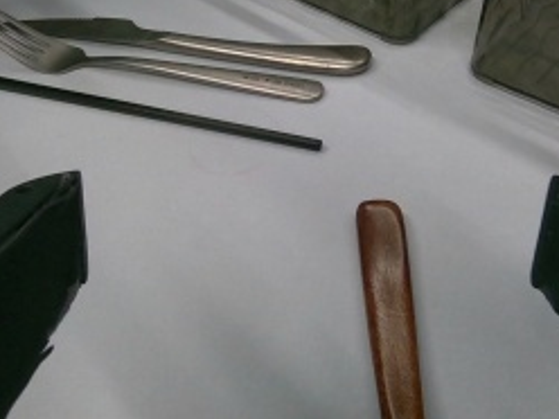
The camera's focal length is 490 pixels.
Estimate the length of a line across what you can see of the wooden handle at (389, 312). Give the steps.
True size ≈ 1.2 cm
Edges: (368, 314), (411, 310)
Apparent size = √((411 − 368)² + (314 − 310)²) = 43 px
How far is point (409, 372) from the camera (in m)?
0.134
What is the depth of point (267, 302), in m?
0.157
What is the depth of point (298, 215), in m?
0.178
